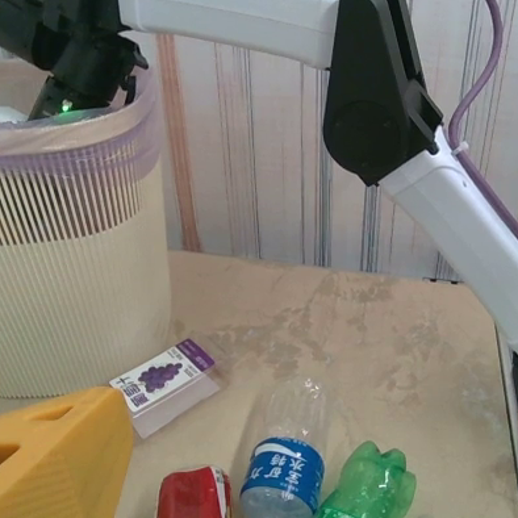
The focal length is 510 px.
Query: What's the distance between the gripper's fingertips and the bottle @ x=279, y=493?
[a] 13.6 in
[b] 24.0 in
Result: [a] 13.6 in
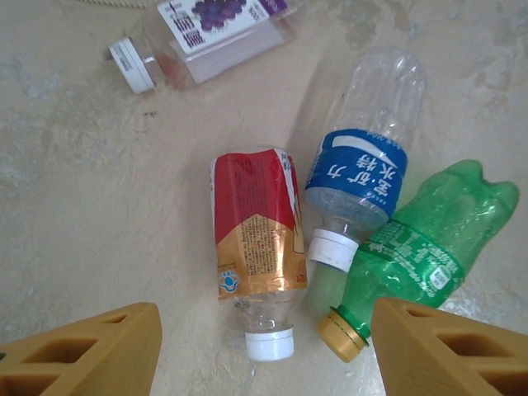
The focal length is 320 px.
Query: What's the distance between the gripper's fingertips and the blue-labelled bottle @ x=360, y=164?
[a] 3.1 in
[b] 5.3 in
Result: [b] 5.3 in
